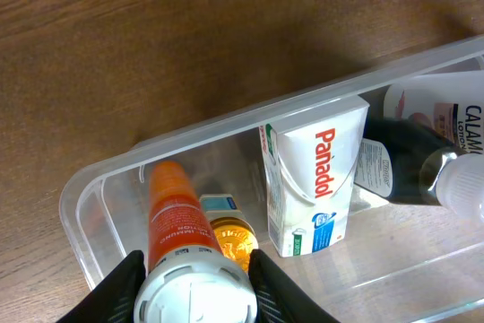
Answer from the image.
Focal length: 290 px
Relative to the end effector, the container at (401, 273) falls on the right.
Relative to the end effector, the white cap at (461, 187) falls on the right.
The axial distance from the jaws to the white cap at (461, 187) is 3.9 centimetres.
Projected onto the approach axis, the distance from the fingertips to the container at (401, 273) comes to 12.3 centimetres.
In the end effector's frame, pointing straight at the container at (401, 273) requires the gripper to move down.
